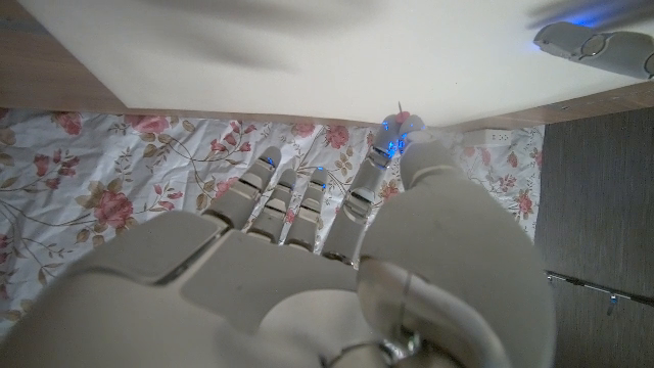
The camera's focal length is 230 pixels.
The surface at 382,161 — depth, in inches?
5.1 in
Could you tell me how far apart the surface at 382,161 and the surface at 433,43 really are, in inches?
4.8 in
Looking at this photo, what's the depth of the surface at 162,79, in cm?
22.3 cm
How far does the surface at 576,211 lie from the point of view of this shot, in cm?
147.8 cm
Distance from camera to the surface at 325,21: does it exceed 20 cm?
nope
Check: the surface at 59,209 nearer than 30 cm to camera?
nope
